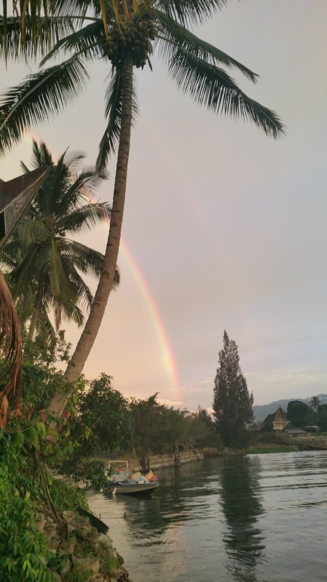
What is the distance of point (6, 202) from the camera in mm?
4109

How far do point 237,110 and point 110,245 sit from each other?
16.7ft

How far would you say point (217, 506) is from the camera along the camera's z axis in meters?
21.6

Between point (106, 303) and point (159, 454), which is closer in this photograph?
point (106, 303)

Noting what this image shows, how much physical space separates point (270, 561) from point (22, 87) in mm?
13767

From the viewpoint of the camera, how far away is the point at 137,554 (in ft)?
41.3

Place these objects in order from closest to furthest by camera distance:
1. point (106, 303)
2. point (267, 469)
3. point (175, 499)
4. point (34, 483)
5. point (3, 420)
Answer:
1. point (3, 420)
2. point (34, 483)
3. point (106, 303)
4. point (175, 499)
5. point (267, 469)

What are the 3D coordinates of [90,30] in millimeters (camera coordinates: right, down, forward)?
(-1849, -6610, 10695)

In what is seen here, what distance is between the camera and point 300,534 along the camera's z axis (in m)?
14.7

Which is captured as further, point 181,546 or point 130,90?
point 181,546

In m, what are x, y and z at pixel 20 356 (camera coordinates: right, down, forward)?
(-1.32, 0.61, 3.90)

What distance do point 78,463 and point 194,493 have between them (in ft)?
51.9

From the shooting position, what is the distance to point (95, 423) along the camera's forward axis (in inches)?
605

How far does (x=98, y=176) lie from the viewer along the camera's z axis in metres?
17.1

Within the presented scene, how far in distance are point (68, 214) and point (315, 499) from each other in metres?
19.5

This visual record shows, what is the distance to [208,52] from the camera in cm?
1066

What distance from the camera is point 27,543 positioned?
5.04 m

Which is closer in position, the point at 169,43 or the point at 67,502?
the point at 67,502

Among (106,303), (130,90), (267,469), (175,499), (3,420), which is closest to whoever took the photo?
(3,420)

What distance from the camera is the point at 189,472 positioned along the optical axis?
4684cm

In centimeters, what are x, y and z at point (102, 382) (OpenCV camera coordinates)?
(-253, 380, 1744)

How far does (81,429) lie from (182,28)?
11189mm

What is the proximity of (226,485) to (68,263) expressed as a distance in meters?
22.2
